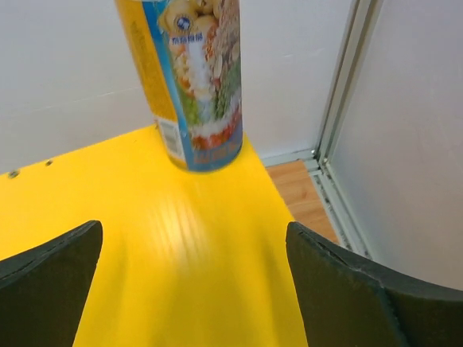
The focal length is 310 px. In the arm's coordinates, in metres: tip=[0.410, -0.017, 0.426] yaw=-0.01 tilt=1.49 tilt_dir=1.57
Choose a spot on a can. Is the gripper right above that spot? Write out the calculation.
Can: pixel (184, 41)
Going straight down, the gripper lands at: (208, 276)
Offset right in the image ≈ 0.002 m
Offset up in the image ≈ 0.075 m
Image right, in the arm's axes = (cos(yaw), sin(yaw)) = (cos(-0.01), sin(-0.01)) = (1.000, -0.010)
Image up, in the arm's axes = (-sin(yaw), cos(yaw)) = (0.010, 1.000)
Move = offset right × image right + offset up × image up = 0.002 × (1.000, -0.010) + 0.075 × (0.010, 1.000) = (0.003, 0.075) m
Goal = tip + move = (0.410, -0.017) + (0.003, 0.075) = (0.413, 0.058) m
Length of the move = √(0.003² + 0.075²) = 0.075 m
Lined up (within 0.02 m)? 0.075 ≥ 0.02, so no
